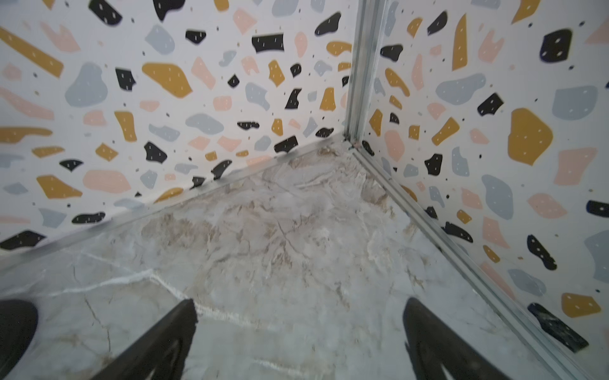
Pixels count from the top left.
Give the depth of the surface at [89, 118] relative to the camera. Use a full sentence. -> The surface at [89, 118] is at a depth of 30.7 cm.
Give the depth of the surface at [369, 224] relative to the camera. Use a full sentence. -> The surface at [369, 224] is at a depth of 35.8 cm.
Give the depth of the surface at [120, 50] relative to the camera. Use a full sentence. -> The surface at [120, 50] is at a depth of 27.5 cm.
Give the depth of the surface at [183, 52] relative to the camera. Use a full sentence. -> The surface at [183, 52] is at a depth of 30.4 cm.
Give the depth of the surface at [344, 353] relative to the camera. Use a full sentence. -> The surface at [344, 353] is at a depth of 25.5 cm.
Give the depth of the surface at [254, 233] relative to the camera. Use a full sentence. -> The surface at [254, 233] is at a depth of 36.0 cm.
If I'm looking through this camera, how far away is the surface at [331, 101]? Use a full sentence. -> From the viewpoint of this photo, the surface at [331, 101] is 45.4 cm away.
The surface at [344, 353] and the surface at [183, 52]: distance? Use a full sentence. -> Measured in 3D, the distance from the surface at [344, 353] to the surface at [183, 52] is 42.9 cm.
